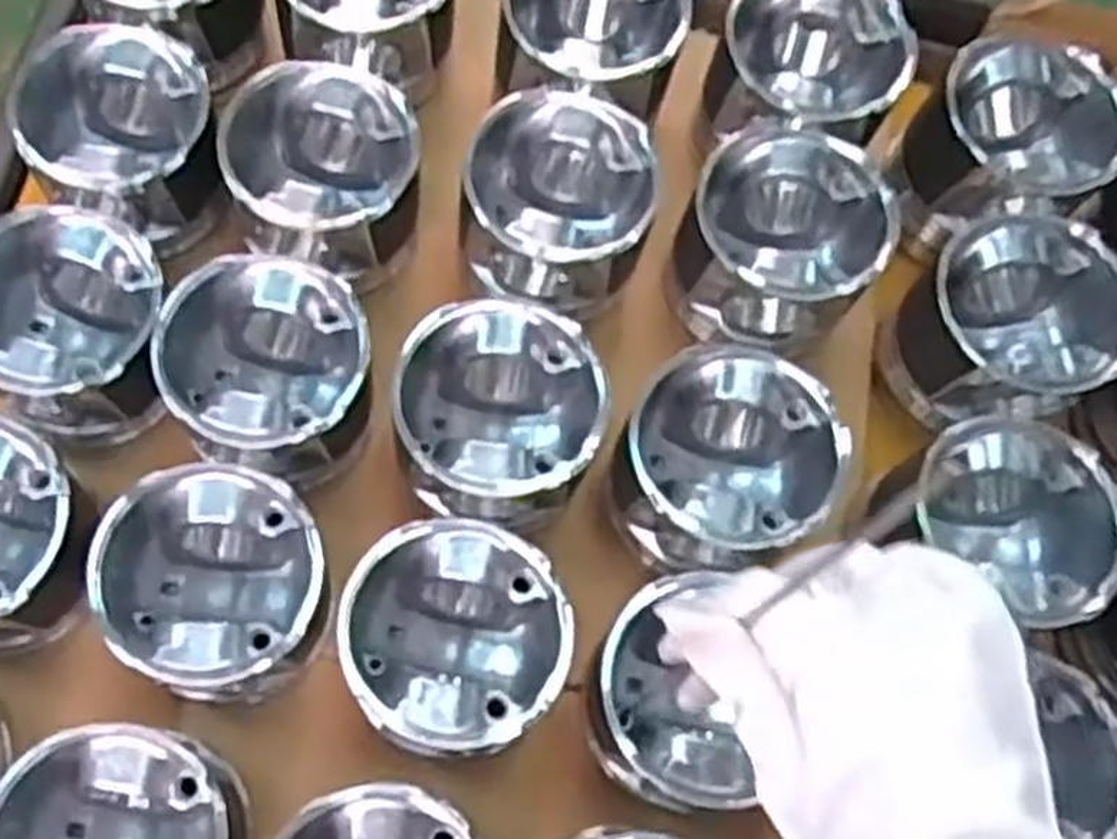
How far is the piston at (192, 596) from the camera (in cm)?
50.4
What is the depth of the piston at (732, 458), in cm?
52.2
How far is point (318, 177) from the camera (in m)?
0.521
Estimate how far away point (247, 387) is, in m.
0.496
